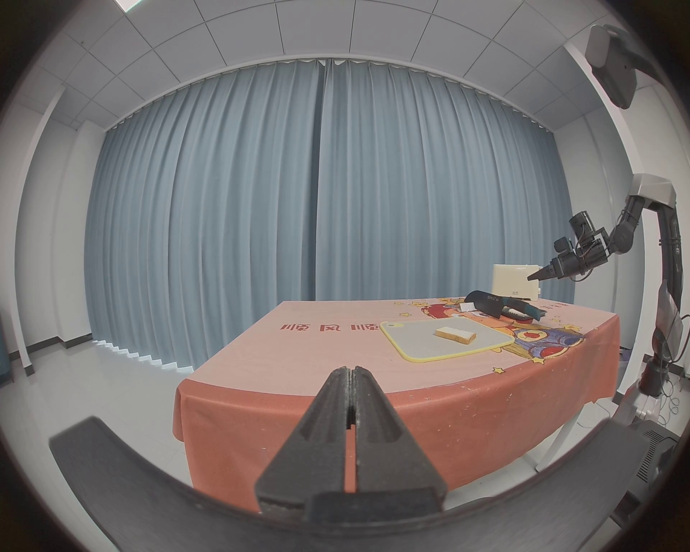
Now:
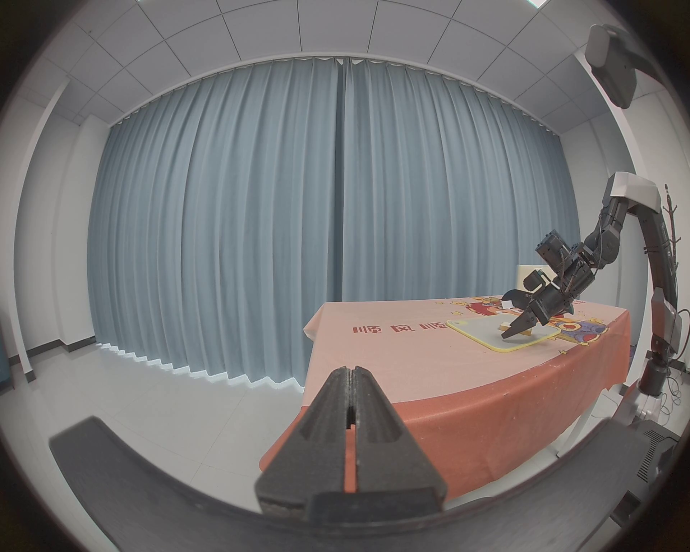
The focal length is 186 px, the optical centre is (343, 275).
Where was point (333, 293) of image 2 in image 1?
[307, 293]
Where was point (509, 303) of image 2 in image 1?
[470, 305]
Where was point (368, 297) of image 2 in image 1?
[342, 296]
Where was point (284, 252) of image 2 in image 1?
[261, 252]
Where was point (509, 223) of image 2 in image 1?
[494, 222]
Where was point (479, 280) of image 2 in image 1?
[462, 279]
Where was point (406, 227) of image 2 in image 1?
[382, 227]
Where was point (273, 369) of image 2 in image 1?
hidden
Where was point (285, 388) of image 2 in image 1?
hidden
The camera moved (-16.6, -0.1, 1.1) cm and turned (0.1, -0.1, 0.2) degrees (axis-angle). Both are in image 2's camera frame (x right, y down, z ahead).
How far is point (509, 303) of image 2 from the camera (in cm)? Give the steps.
Match in image 1: (470, 305)
Lens distortion: too large to triangulate
Estimated depth ~ 51.9 cm
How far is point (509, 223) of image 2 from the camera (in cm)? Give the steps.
Match in image 1: (494, 222)
Lens distortion: too large to triangulate
Estimated depth ~ 125.8 cm
